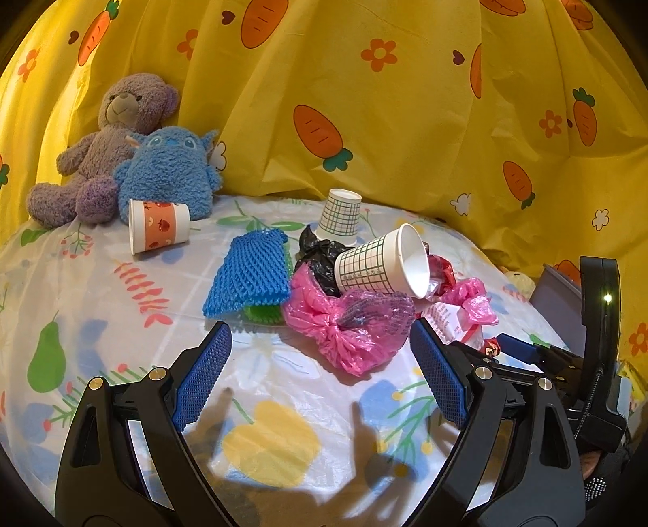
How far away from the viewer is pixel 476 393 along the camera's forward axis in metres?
0.063

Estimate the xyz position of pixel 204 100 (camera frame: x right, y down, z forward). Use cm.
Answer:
(-22.6, -30.8, 36.9)

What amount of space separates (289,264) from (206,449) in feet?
0.607

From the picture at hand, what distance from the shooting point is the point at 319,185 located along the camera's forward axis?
1.751ft

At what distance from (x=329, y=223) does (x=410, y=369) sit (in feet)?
0.807

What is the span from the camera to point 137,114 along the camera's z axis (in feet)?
1.084

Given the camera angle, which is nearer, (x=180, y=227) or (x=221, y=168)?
(x=180, y=227)

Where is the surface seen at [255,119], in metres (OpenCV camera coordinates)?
(-0.109, -0.231, 0.355)

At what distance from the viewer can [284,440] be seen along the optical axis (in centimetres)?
12.8

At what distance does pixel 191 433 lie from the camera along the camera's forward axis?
0.113m

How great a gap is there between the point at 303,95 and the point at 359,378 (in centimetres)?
48.4

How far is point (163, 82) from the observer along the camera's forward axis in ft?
1.150

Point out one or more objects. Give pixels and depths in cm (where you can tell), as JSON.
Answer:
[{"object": "blue foam net", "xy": [251, 272]}, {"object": "purple plush bear", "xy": [109, 137]}, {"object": "orange cup", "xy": [158, 223], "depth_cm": 24.9}, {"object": "black bag", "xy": [320, 256], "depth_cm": 24.8}, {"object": "yellow carrot-print curtain", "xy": [384, 101], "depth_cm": 41.1}, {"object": "flowered tablecloth", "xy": [121, 308], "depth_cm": 18.0}]

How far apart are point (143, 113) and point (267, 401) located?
543mm

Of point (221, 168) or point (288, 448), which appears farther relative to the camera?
point (221, 168)

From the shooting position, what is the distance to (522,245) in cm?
58.4

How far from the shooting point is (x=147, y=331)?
172 mm

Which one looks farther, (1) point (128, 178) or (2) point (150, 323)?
(1) point (128, 178)
